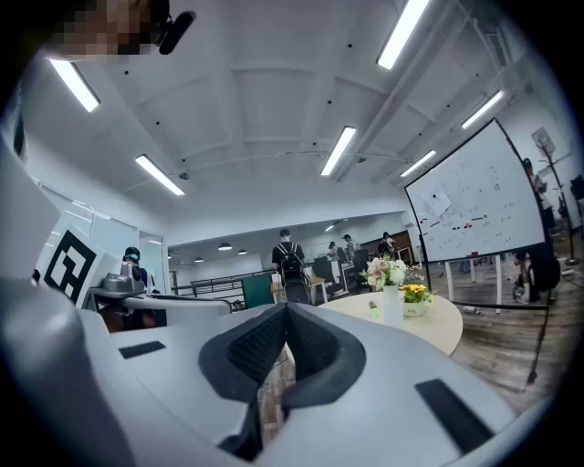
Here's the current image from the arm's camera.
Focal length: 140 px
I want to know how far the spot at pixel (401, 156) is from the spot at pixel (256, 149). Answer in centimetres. Best guess: 383.4 centimetres.
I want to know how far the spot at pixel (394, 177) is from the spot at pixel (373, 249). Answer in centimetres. Best guess: 264.4 centimetres.
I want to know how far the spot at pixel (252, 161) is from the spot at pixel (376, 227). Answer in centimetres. Best guess: 475.7 centimetres.
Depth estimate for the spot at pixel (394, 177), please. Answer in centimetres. I'd estimate 375.4 centimetres.
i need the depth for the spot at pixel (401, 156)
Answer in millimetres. Maybe 2889 millimetres.
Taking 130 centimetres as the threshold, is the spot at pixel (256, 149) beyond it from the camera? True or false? true
